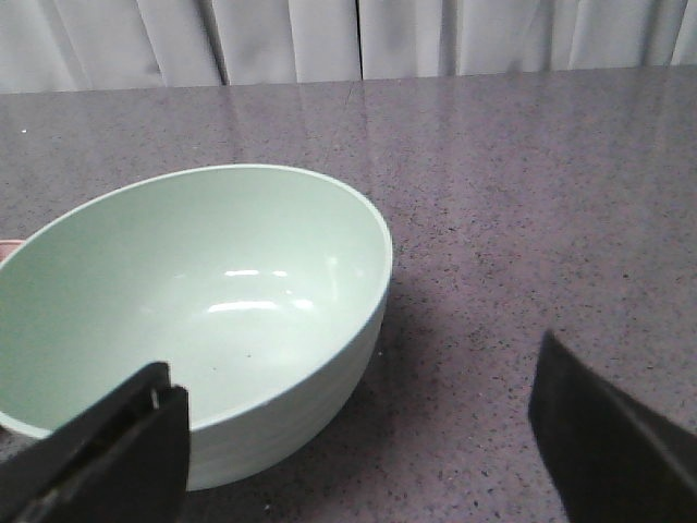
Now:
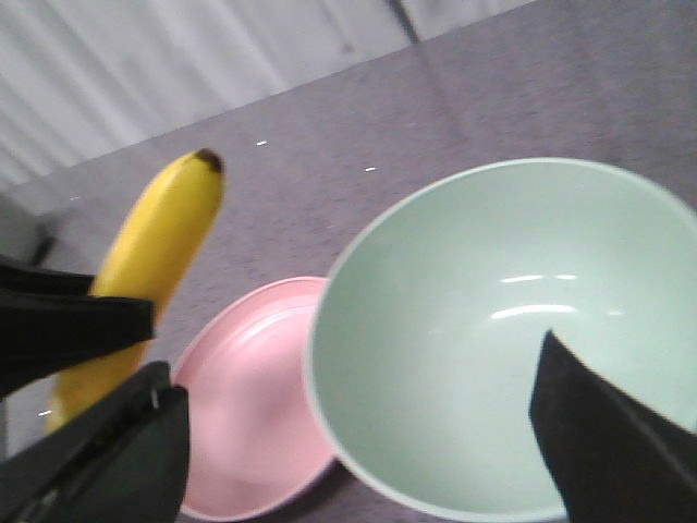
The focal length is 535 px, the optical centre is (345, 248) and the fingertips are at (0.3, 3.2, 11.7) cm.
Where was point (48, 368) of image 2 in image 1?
out of view
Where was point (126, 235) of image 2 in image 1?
out of view
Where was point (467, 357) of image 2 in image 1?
[176, 341]
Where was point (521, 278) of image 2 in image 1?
[244, 273]
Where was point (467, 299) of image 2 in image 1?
[191, 286]
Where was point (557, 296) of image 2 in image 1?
[271, 293]
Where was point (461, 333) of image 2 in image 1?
[176, 318]
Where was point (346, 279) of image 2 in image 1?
[46, 246]
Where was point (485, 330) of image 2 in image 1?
[200, 318]
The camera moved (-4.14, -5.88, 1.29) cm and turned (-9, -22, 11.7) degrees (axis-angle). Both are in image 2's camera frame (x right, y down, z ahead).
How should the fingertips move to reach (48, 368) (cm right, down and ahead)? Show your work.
Same point in image 1: out of view, so can't triangulate
Depth ≈ 24.7 cm
Right of the camera ≈ -13.5 cm
Down from the camera ≈ 5.5 cm
Offset = (right, down, depth) − fingertips = (-13.5, 5.5, 24.7) − (0.3, 3.2, 11.7) = (-13.8, 2.3, 13.0) cm
Would closing now pinch that exact spot? no
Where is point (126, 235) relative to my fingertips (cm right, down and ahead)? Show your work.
Same point in image 1: out of view, so can't triangulate
Depth ≈ 28.3 cm
Right of the camera = (x − centre x) × depth / focal length = (126 − 345) × 28.3 / 535 = -11.6 cm
Down from the camera = (y − centre y) × depth / focal length = (235 − 248) × 28.3 / 535 = -0.7 cm
Offset = (right, down, depth) − fingertips = (-11.6, -0.7, 28.3) − (0.3, 3.2, 11.7) = (-11.9, -3.9, 16.6) cm
Would closing now pinch that exact spot? no
